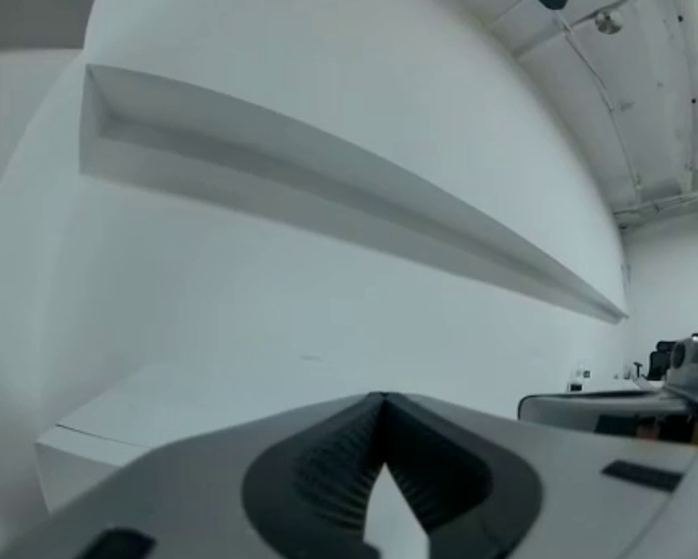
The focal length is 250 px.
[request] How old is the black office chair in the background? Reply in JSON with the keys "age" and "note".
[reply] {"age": null, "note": "The chair's age can't be told from the photo."}
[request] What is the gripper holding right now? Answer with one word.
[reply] Nothing
[request] Tell me if the spot at pixel <527, 332> is nearer to the camera than 200 cm.
[reply] Yes.
[request] how far away is the shelf seen at <355, 190> from the spot at pixel <339, 378>
Roughly is fine.
[reply] Approximately 49 cm.
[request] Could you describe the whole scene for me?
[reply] A gripper with dark, ribbed fingers is in the foreground, facing a large plain white wall with a long recessed ledge running across it. To the right, part of a room is visible with a black chair and some equipment, under a pale ceiling with exposed pipes or conduits. The wide-angle lens makes the wall and ceiling look curved.
[request] Give me the depth of the spot at pixel <309, 82>. Roughly is fine.
[reply] I'd say 43 cm.
[request] distance camera the shelf seen at <355, 190>
Roughly is fine.
[reply] Maybe 66 cm.
